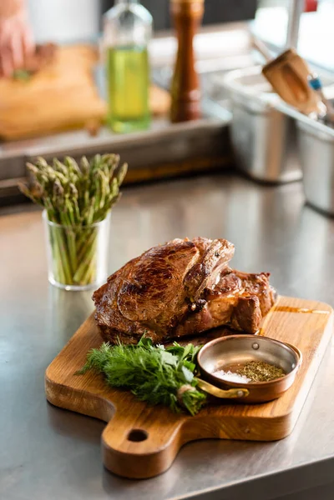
far object the wooden kitchen utensil at x=292, y=81 vs the pot rim: wooden kitchen utensil
the bundle of asparagus at x=75, y=211 → the bunch of fresh dill at x=150, y=372 length (m): 0.35
closer to camera (the bundle of asparagus vs the ground spice in pan): ground spice in pan
the bunch of fresh dill at x=150, y=372 depth value (m): 1.41
measured distance the pot rim at x=251, y=383 to the wooden kitchen utensil at x=292, y=81 (m): 0.69
the grilled steak z distance from camera (m): 1.49
camera range to the spot at x=182, y=362 (m): 1.41
